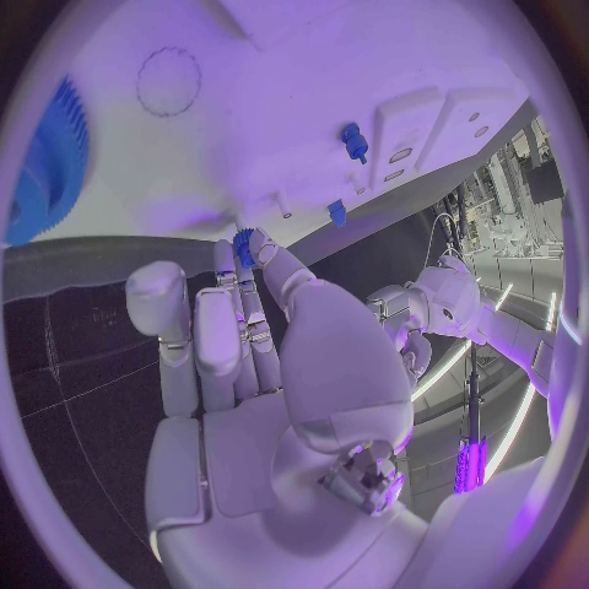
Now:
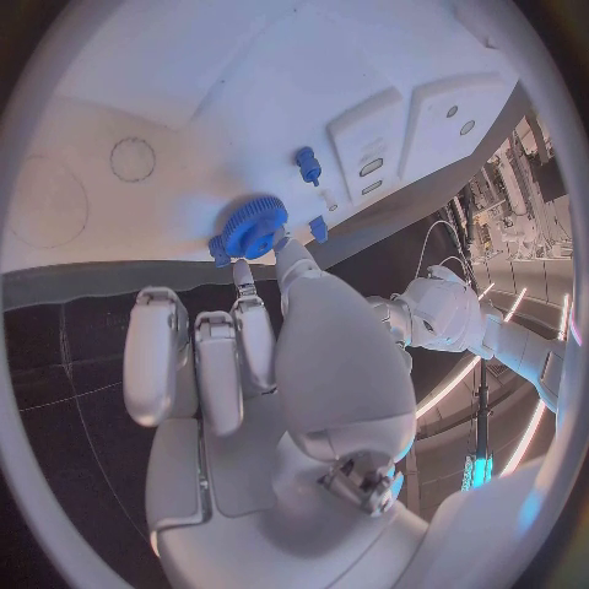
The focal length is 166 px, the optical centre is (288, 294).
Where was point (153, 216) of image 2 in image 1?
[171, 176]
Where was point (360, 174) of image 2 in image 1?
[389, 161]
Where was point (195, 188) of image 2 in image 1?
[232, 144]
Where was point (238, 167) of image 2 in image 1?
[286, 129]
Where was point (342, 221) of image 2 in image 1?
[358, 206]
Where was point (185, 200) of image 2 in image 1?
[216, 159]
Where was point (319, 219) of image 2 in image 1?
[338, 202]
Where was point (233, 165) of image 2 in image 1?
[282, 124]
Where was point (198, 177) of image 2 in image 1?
[239, 130]
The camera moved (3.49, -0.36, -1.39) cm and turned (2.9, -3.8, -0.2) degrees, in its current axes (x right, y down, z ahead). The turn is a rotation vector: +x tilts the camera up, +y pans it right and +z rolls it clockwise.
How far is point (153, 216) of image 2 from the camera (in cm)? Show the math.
Match in image 1: (171, 176)
Lens distortion: too large to triangulate
Depth: about 8.5 cm
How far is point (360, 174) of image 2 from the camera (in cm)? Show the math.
Match in image 1: (389, 161)
Lens distortion: too large to triangulate
Depth: about 12.9 cm
